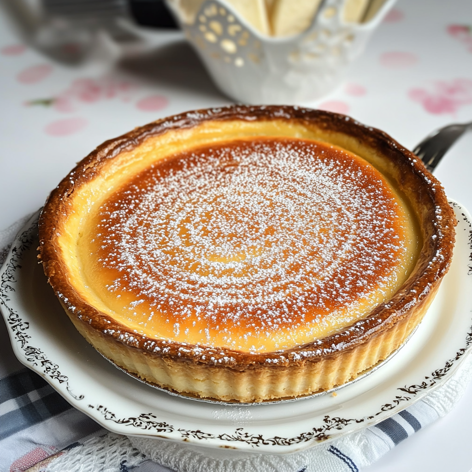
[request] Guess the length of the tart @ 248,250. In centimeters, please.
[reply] 23.5cm
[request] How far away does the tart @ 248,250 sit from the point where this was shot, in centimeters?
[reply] 48.2cm
